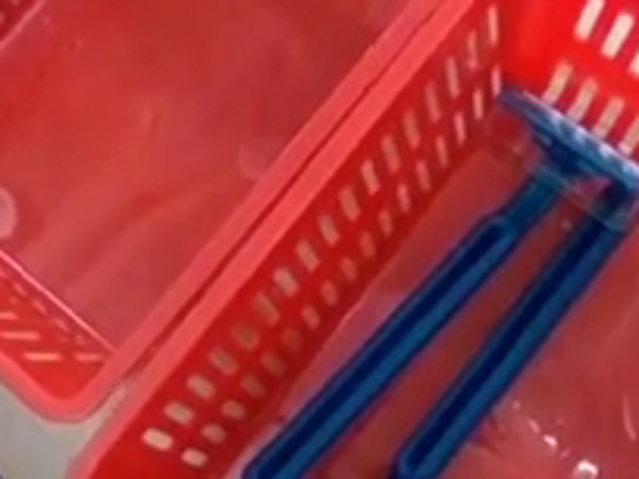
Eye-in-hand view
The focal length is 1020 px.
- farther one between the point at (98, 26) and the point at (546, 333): point at (98, 26)
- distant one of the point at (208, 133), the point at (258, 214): point at (208, 133)
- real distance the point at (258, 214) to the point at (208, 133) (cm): 7
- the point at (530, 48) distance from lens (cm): 24
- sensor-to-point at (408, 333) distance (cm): 23
